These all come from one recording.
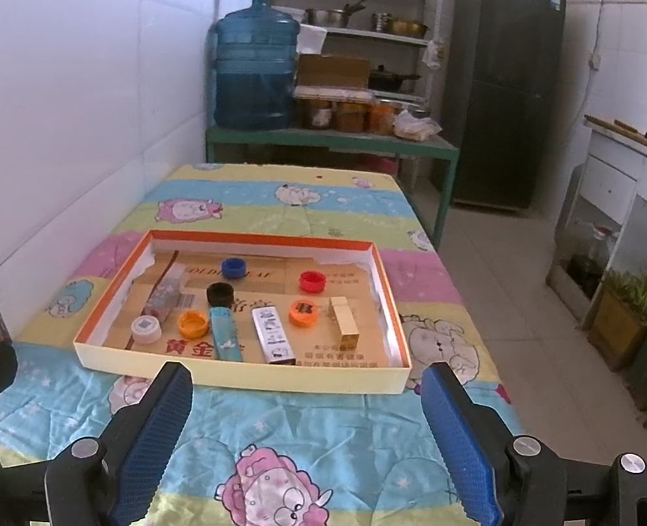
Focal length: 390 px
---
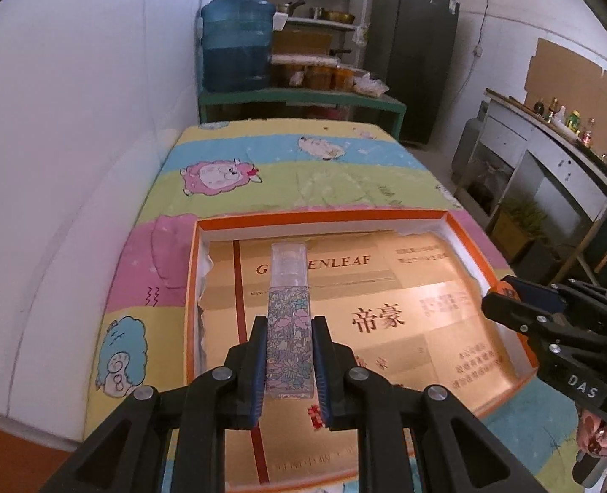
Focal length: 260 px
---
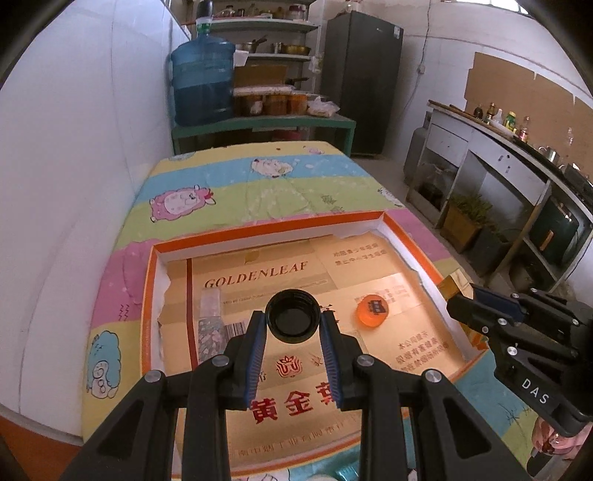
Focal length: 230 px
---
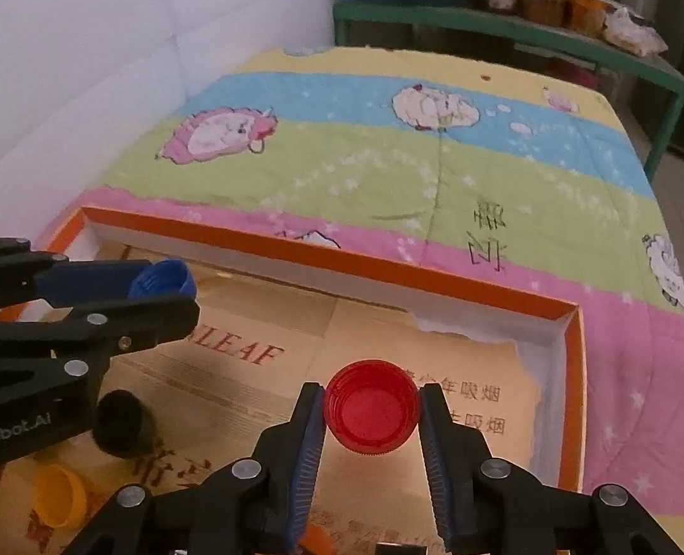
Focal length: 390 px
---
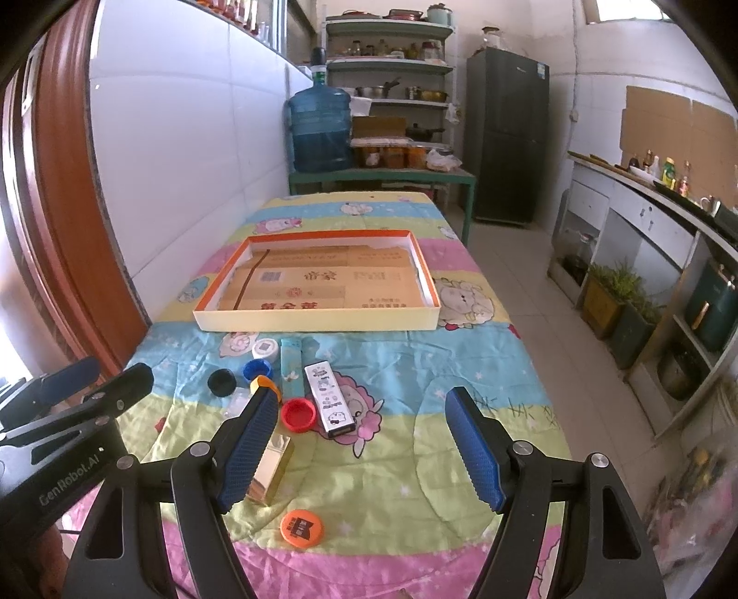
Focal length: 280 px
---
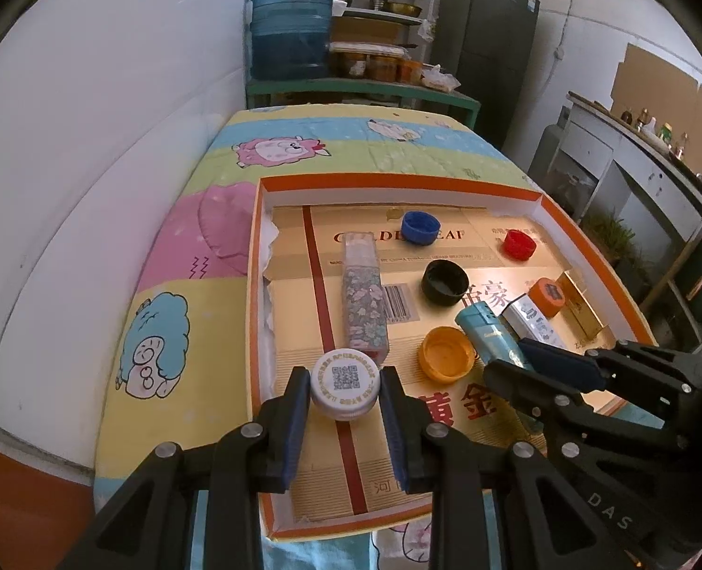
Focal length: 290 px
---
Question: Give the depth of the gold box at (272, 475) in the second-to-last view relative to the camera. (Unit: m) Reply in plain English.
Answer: In camera coordinates, the gold box at (272, 475) in the second-to-last view has a depth of 0.18 metres.

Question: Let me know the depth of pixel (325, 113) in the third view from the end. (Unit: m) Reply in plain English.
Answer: The photo places pixel (325, 113) in the third view from the end at a depth of 0.34 metres.

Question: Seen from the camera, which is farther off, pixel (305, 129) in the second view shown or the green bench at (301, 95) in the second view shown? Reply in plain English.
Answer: Looking at pixel (305, 129) in the second view shown and the green bench at (301, 95) in the second view shown, the one further back is the green bench at (301, 95) in the second view shown.

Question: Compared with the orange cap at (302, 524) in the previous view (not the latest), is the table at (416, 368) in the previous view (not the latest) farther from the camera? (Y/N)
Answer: Y.

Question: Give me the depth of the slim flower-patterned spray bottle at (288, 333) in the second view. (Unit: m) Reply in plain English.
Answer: As far as I can tell, the slim flower-patterned spray bottle at (288, 333) in the second view is 0.11 metres from the camera.

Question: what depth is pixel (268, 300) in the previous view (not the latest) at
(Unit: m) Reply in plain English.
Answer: The distance between the lens and pixel (268, 300) in the previous view (not the latest) is 0.37 metres.

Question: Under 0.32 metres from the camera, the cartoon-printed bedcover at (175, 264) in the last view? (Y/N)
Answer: Y.

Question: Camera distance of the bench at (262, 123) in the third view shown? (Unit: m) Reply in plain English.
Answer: Along the camera's viewing axis, the bench at (262, 123) in the third view shown is 0.81 metres out.

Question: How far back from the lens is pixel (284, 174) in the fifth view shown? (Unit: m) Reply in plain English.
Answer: The z-distance from the camera to pixel (284, 174) in the fifth view shown is 1.02 metres.

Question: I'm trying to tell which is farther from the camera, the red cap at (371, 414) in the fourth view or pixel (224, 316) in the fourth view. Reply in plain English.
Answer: Of the red cap at (371, 414) in the fourth view and pixel (224, 316) in the fourth view, the one sitting further away is pixel (224, 316) in the fourth view.

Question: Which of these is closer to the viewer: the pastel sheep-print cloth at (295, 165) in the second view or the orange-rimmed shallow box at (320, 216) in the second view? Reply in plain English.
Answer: In the depth comparison of the pastel sheep-print cloth at (295, 165) in the second view and the orange-rimmed shallow box at (320, 216) in the second view, the closer one is the orange-rimmed shallow box.

